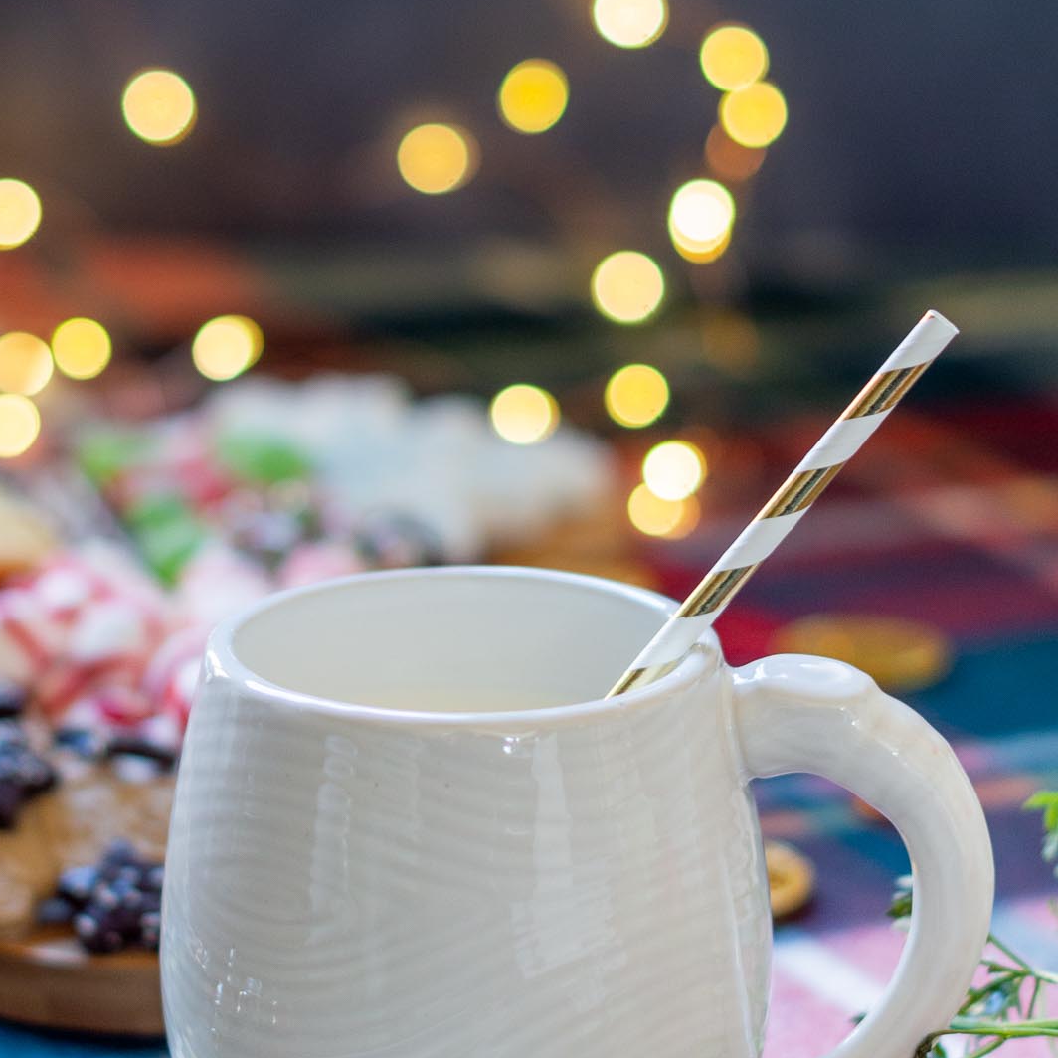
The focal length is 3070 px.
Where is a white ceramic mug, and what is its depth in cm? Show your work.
Position in the image: (514, 919)
Edge pixels: (169, 994), (979, 824)
Size in pixels = sqrt((979 - 169)**2 + (994 - 824)**2) = 828 px
Real size ~ 12.8 cm
Distance = focal length * real size / size in pixels = 3070 * 12.8 / 828 = 47.5 cm
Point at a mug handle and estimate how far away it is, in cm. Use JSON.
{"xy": [940, 862], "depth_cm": 48.0}
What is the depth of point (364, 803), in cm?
46.8
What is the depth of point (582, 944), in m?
0.466
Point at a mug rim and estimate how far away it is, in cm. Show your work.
Position in the image: (447, 720)
Edge pixels: (205, 652), (724, 657)
Size in pixels = sqrt((724 - 205)**2 + (657 - 652)**2) = 519 px
Real size ~ 8.3 cm
Distance = focal length * real size / size in pixels = 3070 * 8.3 / 519 = 49.1 cm
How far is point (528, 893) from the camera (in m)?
0.465
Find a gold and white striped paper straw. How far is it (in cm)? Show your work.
Position in the image: (789, 500)
Edge pixels: (621, 692), (948, 319)
Size in pixels = sqrt((948 - 621)**2 + (692 - 319)**2) = 496 px
Real size ~ 7.9 cm
Distance = focal length * real size / size in pixels = 3070 * 7.9 / 496 = 48.9 cm
